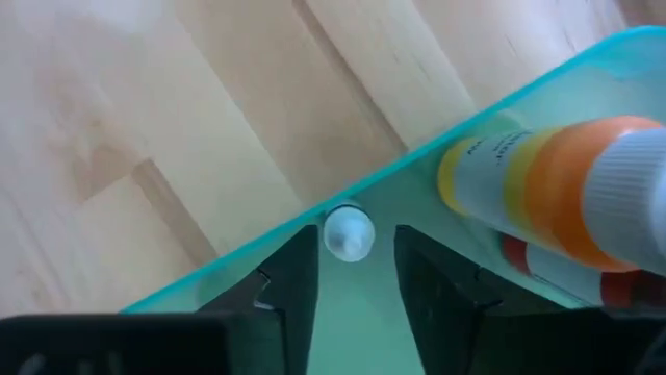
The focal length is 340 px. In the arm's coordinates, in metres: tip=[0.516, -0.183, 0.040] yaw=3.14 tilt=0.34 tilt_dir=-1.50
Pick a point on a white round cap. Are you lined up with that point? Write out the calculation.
White round cap: pixel (349, 233)
Going straight down, the gripper lands at: (365, 245)
Gap right in the picture ≈ -0.005 m
Gap up in the picture ≈ 0.004 m
Picture right, in the arm's axes = (cos(yaw), sin(yaw)) = (cos(3.14), sin(3.14)) = (-1.000, 0.002)
Picture up, in the arm's axes = (-sin(yaw), cos(yaw)) = (-0.002, -1.000)
Move = gap right * picture right + gap up * picture up = -0.005 * (-1.000, 0.002) + 0.004 * (-0.002, -1.000) = (0.005, -0.004) m
Goal = tip + move = (0.516, -0.183) + (0.005, -0.004) = (0.521, -0.187) m
Distance to move = sqrt(0.005^2 + (-0.004)^2) = 0.006 m
Lined up (within 0.02 m)? 0.006 < 0.02, so yes
